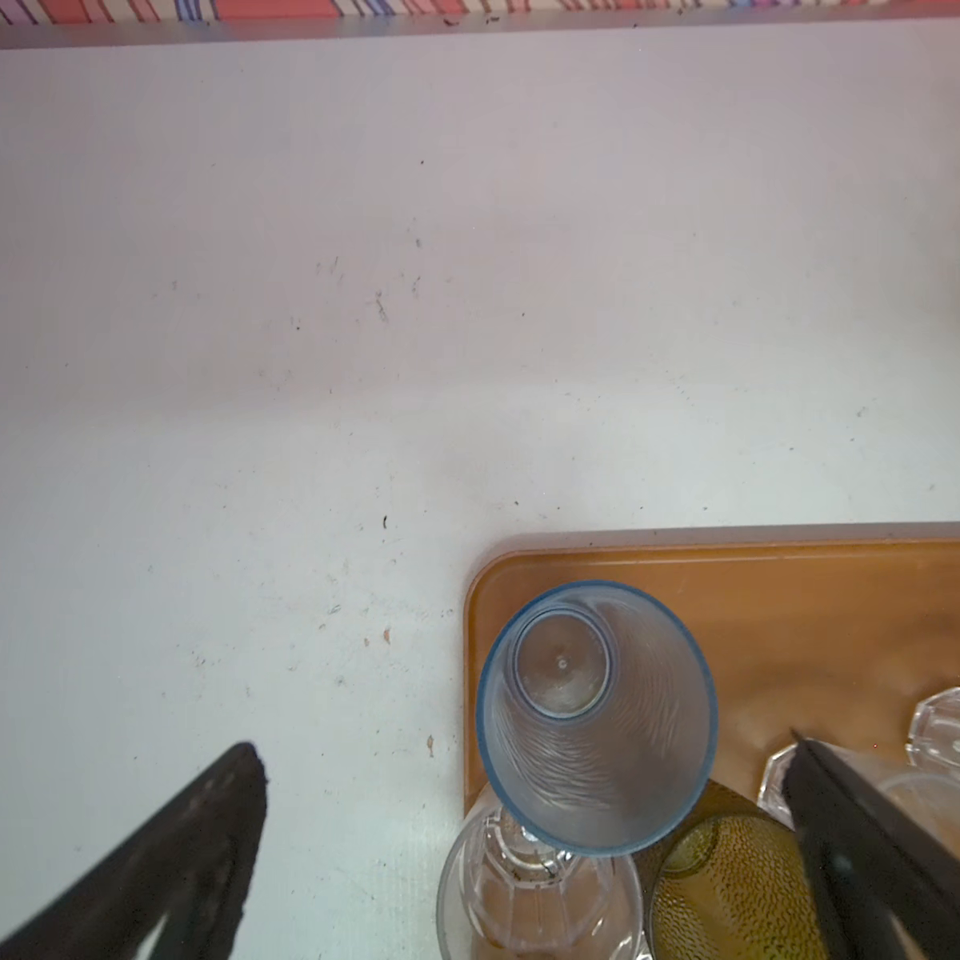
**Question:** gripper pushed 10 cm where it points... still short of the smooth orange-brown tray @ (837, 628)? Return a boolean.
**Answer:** true

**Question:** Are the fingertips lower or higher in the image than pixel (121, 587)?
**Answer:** lower

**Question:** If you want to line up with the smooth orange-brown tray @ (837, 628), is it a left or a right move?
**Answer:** right

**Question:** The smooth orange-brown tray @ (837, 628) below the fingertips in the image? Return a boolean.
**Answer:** false

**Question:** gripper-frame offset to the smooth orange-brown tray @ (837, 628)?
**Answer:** right: 19.4 cm, down: 14.0 cm, forward: 19.1 cm

